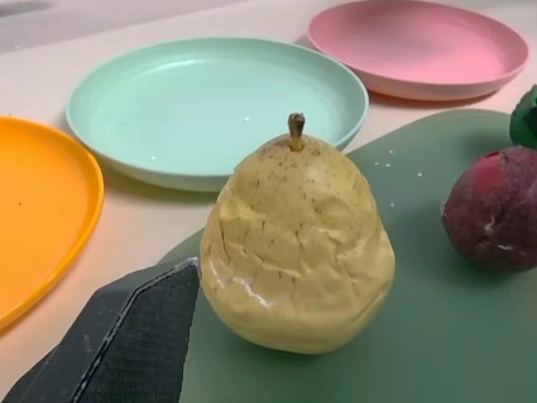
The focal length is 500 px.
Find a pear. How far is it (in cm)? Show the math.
Location: (298, 260)
Opposite edges: (224, 323), (365, 181)
Apparent span = √((365 - 224)² + (323 - 181)²) = 200 px
Physical span ≈ 6.9 cm
Distance = focal length × physical span / apparent span = 500 × 6.9 / 200 = 17.2 cm
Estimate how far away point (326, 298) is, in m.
0.168
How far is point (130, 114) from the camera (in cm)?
34.0
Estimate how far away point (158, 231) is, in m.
0.257
